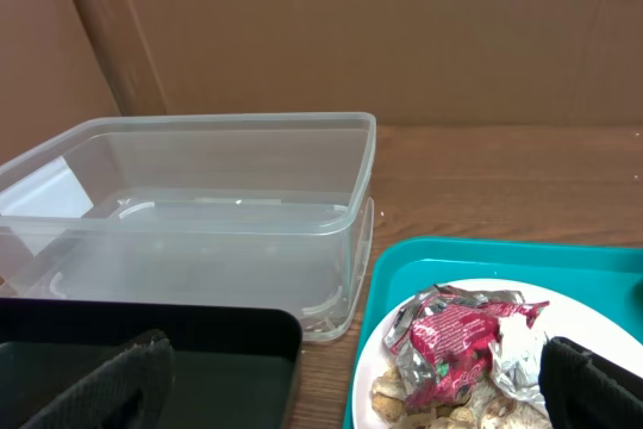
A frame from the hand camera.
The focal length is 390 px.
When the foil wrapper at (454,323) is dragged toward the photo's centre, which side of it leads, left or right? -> left
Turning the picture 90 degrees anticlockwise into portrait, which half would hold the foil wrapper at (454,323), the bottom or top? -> top
